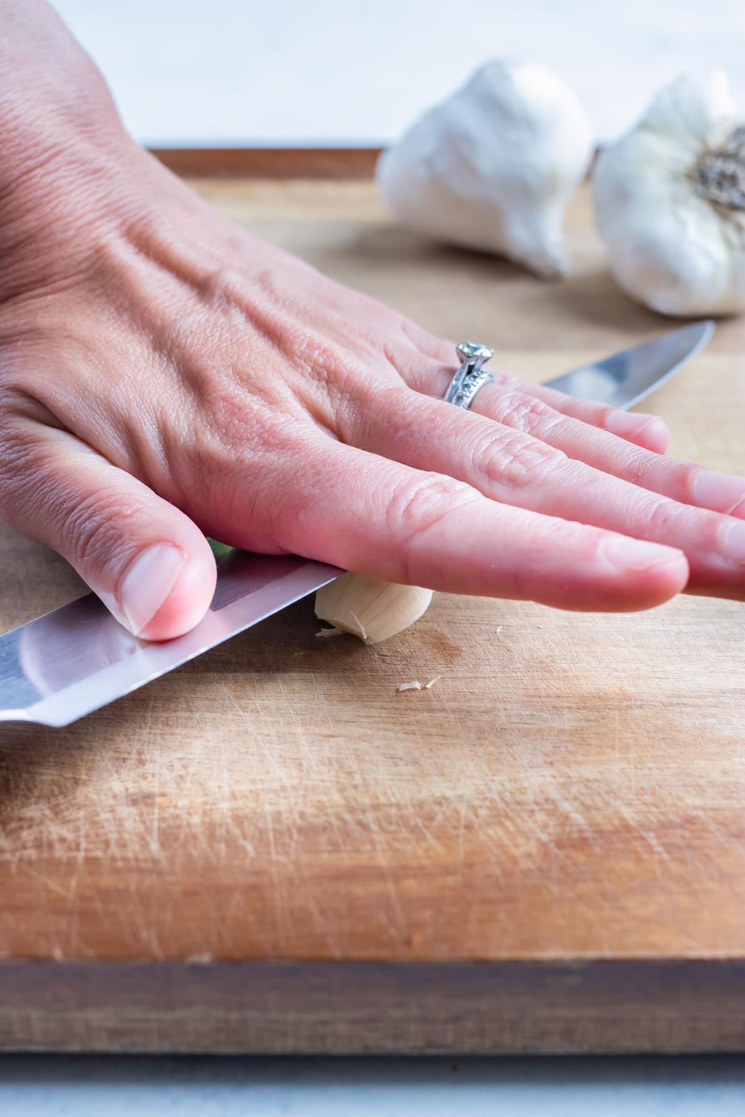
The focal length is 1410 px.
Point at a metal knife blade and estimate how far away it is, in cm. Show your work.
Location: (636, 368)
Endpoints: (544, 385), (711, 332)
Apparent span = sqrt((711 - 544)^2 + (385 - 332)^2) = 175 px
True span: about 4.1 cm
Depth = focal length * true span / apparent span = 1410 * 4.1 / 175 = 33.0 cm
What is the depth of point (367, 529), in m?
0.246
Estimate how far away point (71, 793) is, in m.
0.230
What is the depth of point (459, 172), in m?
0.388
